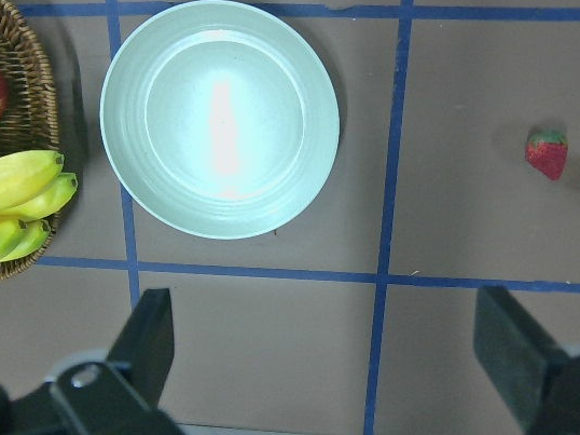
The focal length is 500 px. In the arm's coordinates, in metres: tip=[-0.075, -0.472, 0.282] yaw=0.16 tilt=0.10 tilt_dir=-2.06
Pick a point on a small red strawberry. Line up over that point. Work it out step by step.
Small red strawberry: pixel (548, 146)
Going straight down, the gripper lands at: (328, 129)
Error right in the image ≈ 0.172 m
Error up in the image ≈ -0.014 m
Image right, in the arm's axes = (cos(yaw), sin(yaw)) = (cos(0.16), sin(0.16)) = (0.987, 0.159)
Image up, in the arm's axes = (-sin(yaw), cos(yaw)) = (-0.159, 0.987)
Move = error right × image right + error up × image up = 0.172 × (0.987, 0.159) + (-0.014) × (-0.159, 0.987) = (0.172, 0.014) m
Target = tip + move = (-0.075, -0.472) + (0.172, 0.014) = (0.097, -0.458) m
Distance to move = √(0.172² + 0.014²) = 0.173 m
Lined up before moving (within 0.02 m)? 0.173 ≥ 0.02, so no
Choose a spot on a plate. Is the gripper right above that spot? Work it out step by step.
Plate: pixel (221, 124)
Going straight down, the gripper lands at: (328, 129)
Error right in the image ≈ -0.091 m
Error up in the image ≈ 0.002 m
Image right, in the arm's axes = (cos(yaw), sin(yaw)) = (cos(0.16), sin(0.16)) = (0.987, 0.159)
Image up, in the arm's axes = (-sin(yaw), cos(yaw)) = (-0.159, 0.987)
Move = error right × image right + error up × image up = -0.091 × (0.987, 0.159) + 0.002 × (-0.159, 0.987) = (-0.090, -0.012) m
Target = tip + move = (-0.075, -0.472) + (-0.090, -0.012) = (-0.165, -0.484) m
Distance to move = √((-0.090)² + (-0.012)²) = 0.091 m
Lined up (within 0.02 m)? 0.091 ≥ 0.02, so no
